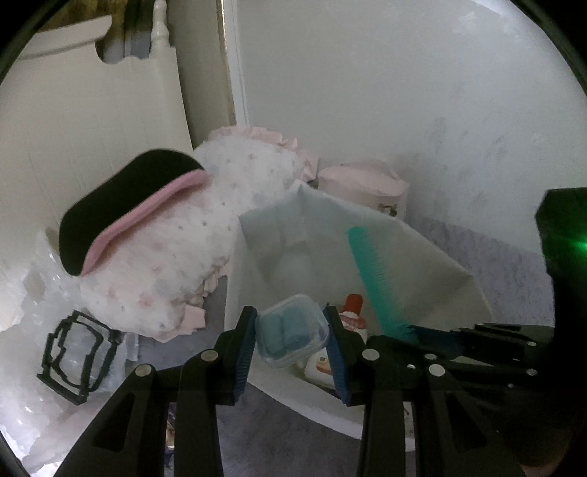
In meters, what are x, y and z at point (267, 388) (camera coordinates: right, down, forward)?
(-0.018, 0.102, 0.150)

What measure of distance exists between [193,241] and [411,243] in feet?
1.143

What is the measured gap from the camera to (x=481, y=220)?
0.460m

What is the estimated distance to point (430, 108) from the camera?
1.199 ft

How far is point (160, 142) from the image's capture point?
0.517 meters

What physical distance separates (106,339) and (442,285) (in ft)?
1.579

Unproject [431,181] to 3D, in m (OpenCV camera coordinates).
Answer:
(0.363, -0.191, 0.483)

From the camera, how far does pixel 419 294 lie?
0.235 meters

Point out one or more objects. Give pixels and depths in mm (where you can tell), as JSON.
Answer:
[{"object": "fluffy white pillow", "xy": [172, 264], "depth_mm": 328}, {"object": "small clear plastic box", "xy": [294, 330]}]

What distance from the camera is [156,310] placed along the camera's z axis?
0.277m

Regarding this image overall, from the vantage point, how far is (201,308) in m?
0.320

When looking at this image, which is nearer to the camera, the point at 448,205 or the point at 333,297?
the point at 333,297

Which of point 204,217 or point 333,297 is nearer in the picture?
point 333,297

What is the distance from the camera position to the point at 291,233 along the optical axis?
0.350m

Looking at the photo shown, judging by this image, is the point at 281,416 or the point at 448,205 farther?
the point at 448,205

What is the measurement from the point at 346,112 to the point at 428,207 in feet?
1.102

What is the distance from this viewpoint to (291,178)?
57.3 centimetres

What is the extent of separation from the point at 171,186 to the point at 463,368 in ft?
1.430
